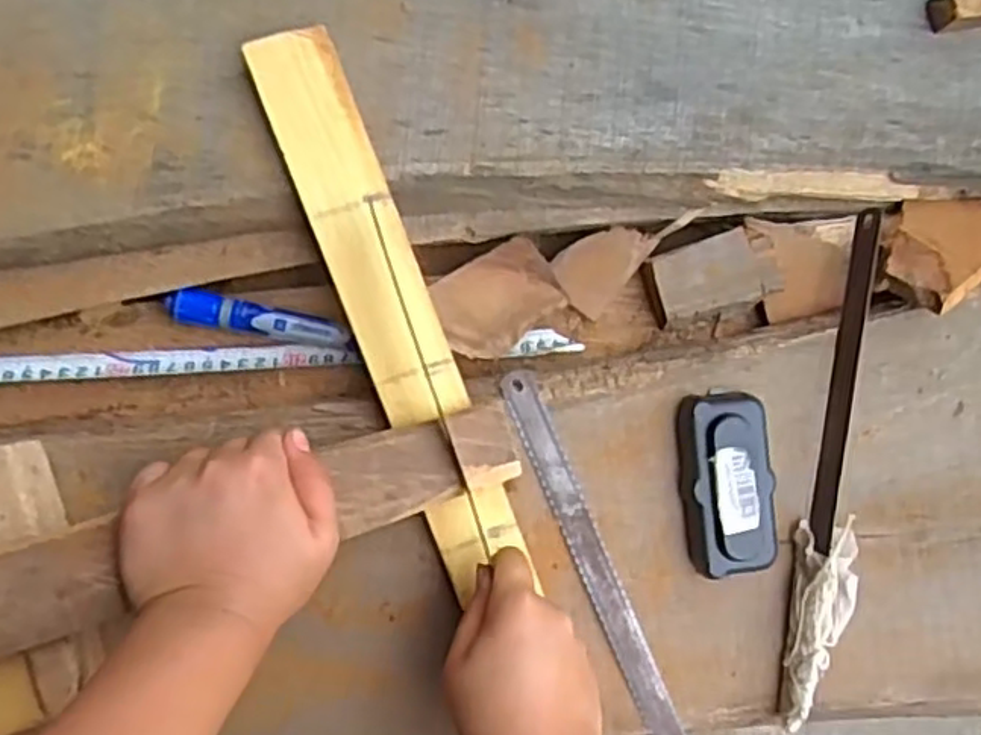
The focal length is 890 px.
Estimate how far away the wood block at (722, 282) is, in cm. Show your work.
Edges: (655, 301), (772, 259)
True span ≈ 7.7 cm
Apparent span = √((772 - 655)² + (301 - 259)²) = 124 px
Distance = focal length · true span / apparent span = 890 · 7.7 / 124 = 55.3 cm
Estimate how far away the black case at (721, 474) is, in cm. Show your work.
Edges: (713, 391), (739, 574)
True span ≈ 10.8 cm
Apparent span = √((739 - 713)² + (574 - 391)²) = 185 px
Distance = focal length · true span / apparent span = 890 · 10.8 / 185 = 52.0 cm
